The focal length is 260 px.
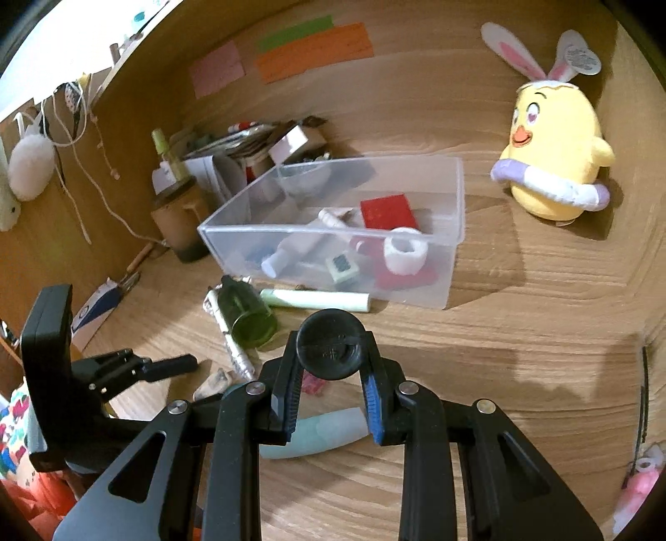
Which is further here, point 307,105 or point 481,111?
point 307,105

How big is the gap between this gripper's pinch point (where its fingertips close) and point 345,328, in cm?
3.9

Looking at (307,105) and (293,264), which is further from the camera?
(307,105)

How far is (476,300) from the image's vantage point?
0.19m

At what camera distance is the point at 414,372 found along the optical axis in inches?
6.49

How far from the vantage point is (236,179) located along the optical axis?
0.38 metres

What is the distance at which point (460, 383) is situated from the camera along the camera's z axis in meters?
0.15

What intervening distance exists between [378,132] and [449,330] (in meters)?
0.34

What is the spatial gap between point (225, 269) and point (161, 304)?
0.12m

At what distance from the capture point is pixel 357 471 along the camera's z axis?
12.3 cm

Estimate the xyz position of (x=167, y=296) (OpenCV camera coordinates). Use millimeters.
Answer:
(-232, 30, 318)

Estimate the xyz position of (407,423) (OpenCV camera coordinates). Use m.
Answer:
(0.023, 0.043, 0.064)

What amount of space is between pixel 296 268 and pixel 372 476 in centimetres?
18.5

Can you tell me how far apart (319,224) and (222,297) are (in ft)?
0.50

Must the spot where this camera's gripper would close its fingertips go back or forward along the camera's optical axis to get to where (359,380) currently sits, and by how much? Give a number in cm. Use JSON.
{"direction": "forward", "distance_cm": 4.2}

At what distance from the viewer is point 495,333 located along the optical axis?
16.5 cm

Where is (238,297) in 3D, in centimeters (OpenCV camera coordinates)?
(-7.8, 1.8, 21.2)

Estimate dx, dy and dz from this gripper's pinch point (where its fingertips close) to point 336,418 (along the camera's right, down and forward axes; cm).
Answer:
(0.4, 5.1, 1.3)

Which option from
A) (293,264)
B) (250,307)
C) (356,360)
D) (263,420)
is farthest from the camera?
(293,264)

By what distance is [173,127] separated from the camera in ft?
1.49

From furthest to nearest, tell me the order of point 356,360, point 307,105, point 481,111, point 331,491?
point 307,105 → point 481,111 → point 331,491 → point 356,360

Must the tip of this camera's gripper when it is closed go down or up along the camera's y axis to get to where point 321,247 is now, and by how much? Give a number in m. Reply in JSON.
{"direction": "up", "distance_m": 0.059}

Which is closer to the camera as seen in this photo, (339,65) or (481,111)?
(481,111)

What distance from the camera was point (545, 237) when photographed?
21.5 centimetres

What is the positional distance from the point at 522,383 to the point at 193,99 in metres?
0.70

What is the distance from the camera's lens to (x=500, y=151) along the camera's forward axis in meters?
0.30

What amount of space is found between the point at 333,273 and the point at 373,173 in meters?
0.15
